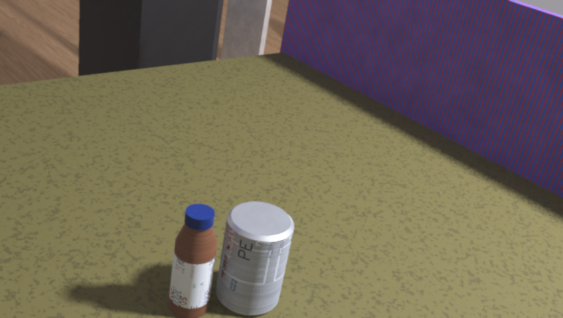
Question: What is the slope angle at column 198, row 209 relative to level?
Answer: 0 degrees

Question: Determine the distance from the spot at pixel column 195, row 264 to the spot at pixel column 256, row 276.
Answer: 6.9 cm

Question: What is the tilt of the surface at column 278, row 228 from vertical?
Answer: 90 degrees

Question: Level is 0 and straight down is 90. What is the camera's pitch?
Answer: 27 degrees

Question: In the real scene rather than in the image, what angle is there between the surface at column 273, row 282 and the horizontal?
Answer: 90 degrees

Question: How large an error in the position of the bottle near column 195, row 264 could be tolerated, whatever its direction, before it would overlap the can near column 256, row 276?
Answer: 1.2 cm

